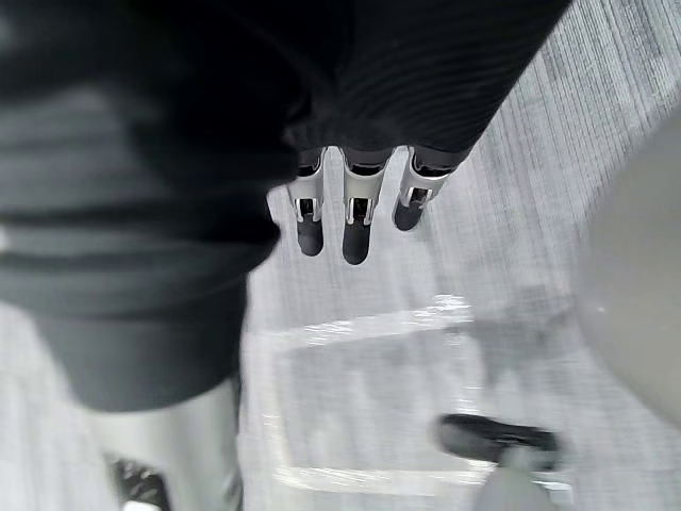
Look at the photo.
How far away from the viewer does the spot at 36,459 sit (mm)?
Roughly 1000 millimetres from the viewpoint.
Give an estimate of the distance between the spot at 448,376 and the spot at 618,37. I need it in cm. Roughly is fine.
That's roughly 57 centimetres.
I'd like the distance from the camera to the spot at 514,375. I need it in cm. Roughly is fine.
Somewhere near 49 centimetres.
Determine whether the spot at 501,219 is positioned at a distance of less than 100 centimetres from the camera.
yep
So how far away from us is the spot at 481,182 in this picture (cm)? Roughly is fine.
52 centimetres or so.
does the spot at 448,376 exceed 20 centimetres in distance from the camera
yep
